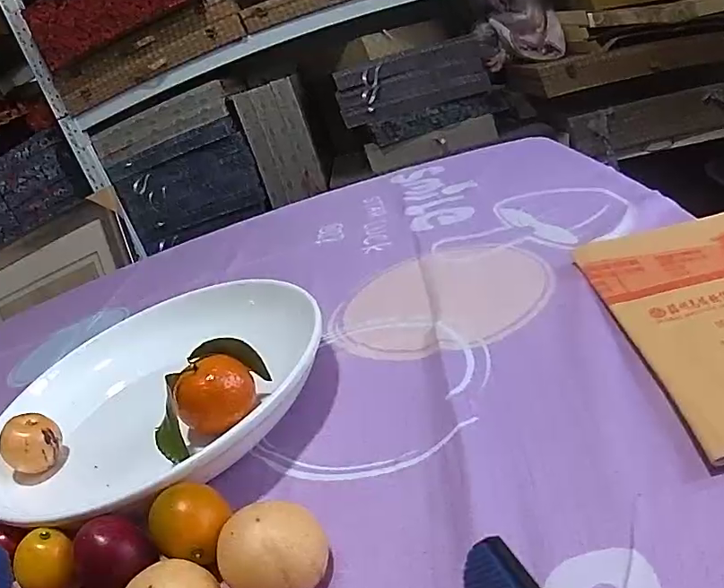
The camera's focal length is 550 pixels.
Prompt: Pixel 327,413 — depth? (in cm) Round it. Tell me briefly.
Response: Approximately 30 centimeters.

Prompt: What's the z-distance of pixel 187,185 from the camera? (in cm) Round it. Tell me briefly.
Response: 144 centimeters, roughly.

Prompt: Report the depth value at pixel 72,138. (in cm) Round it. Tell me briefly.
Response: It's about 135 centimeters away.

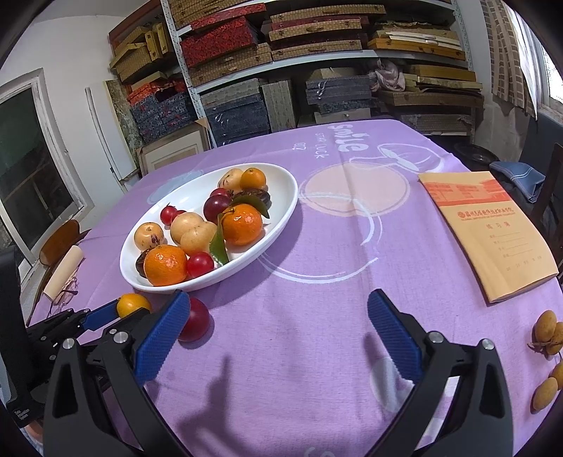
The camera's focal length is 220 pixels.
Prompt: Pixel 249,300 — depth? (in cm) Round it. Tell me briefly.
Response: Approximately 19 centimeters.

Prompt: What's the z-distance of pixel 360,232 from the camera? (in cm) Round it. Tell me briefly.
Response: 22 centimeters, roughly.

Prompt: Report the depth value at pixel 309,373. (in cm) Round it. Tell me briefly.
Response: It's about 12 centimeters away.

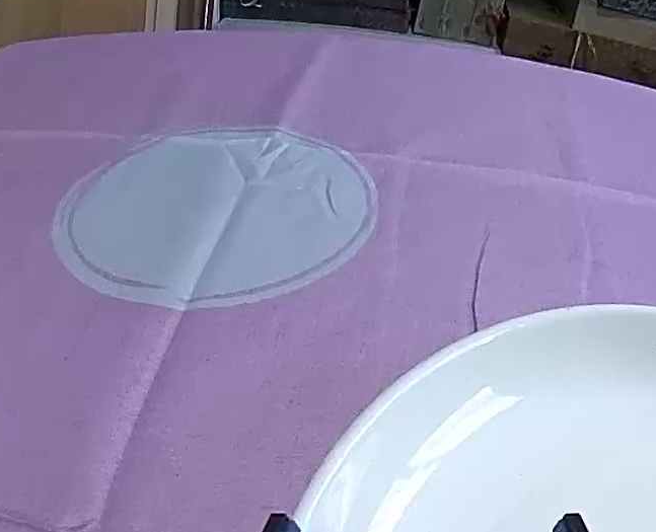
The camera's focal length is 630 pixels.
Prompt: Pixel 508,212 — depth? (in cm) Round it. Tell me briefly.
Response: Approximately 32 centimeters.

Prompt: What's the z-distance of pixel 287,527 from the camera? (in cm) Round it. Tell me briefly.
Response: 11 centimeters, roughly.

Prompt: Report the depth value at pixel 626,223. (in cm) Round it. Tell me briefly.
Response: It's about 32 centimeters away.

